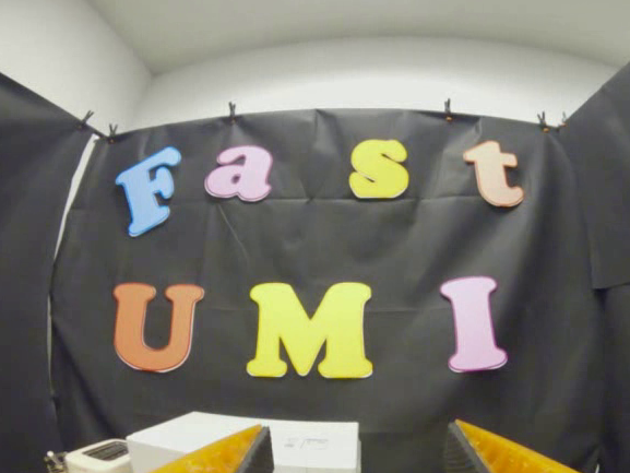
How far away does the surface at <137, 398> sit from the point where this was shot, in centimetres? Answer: 83.9 centimetres
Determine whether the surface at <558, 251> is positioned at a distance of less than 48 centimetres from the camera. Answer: no
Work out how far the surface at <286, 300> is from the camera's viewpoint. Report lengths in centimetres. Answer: 99.7 centimetres
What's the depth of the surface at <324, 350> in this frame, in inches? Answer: 36.3 inches
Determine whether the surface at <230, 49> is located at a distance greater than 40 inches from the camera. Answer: yes
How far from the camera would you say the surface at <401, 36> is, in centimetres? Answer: 183.4 centimetres
